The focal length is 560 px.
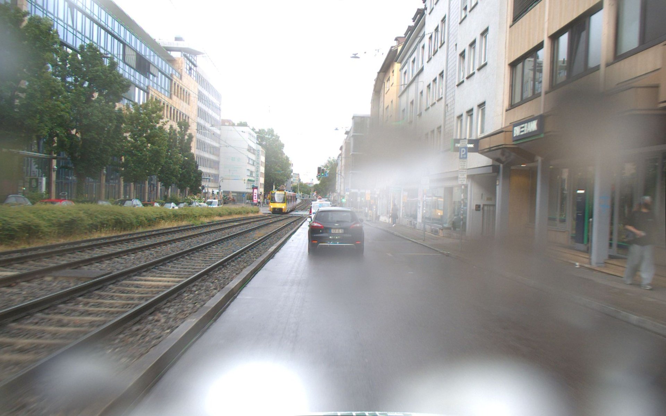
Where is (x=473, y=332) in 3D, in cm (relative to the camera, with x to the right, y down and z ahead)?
(167, 152, 696)

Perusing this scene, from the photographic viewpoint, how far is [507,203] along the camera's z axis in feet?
67.2

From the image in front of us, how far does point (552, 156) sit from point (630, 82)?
207 inches

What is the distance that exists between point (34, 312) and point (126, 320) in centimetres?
153

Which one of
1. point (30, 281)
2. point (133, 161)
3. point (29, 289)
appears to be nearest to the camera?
point (29, 289)

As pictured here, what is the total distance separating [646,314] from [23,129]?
2912cm

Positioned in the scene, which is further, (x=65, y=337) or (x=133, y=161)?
(x=133, y=161)

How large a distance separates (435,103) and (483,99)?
935cm

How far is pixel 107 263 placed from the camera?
13.7m

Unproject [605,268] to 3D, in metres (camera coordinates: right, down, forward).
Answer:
(6.12, 1.39, 12.82)

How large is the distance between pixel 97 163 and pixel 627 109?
1423 inches

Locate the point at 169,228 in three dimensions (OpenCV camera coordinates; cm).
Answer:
(-864, 117, 2870)

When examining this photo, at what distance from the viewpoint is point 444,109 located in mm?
29360

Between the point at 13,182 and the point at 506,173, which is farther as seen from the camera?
the point at 13,182

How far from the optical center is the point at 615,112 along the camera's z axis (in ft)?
35.7

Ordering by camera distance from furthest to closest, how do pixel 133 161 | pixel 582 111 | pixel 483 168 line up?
pixel 133 161, pixel 483 168, pixel 582 111

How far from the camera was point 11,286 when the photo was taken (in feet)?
32.2

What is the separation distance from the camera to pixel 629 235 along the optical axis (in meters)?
10.7

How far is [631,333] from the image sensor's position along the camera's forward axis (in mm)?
7002

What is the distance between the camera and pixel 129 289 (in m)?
10.1

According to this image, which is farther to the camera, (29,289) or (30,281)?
(30,281)

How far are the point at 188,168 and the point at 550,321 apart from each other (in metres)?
63.3

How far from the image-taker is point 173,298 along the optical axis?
912 cm
